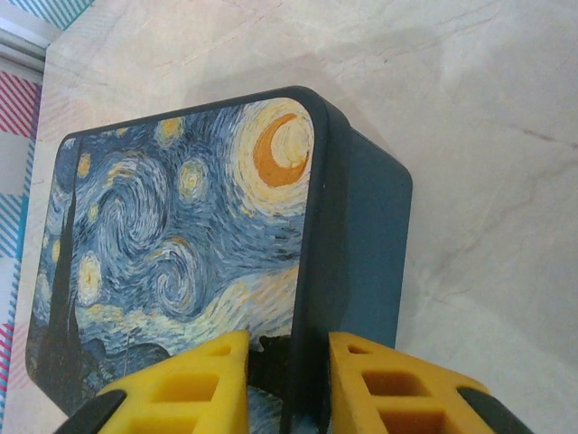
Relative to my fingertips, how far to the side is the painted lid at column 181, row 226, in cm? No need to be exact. 4 left
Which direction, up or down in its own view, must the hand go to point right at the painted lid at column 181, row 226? up
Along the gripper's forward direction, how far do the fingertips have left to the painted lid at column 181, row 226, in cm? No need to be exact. 4
